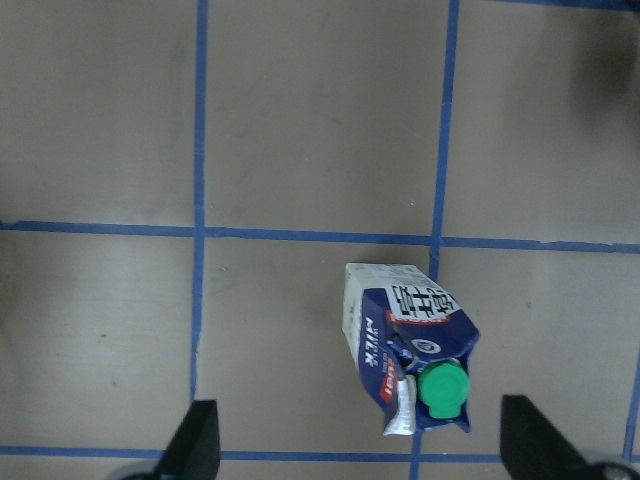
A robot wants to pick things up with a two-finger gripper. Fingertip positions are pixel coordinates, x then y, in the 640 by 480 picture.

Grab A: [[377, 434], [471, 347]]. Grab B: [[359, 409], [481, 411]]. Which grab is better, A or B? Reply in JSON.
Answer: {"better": "B", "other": "slips"}

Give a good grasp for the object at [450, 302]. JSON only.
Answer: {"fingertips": [[355, 391], [486, 387]]}

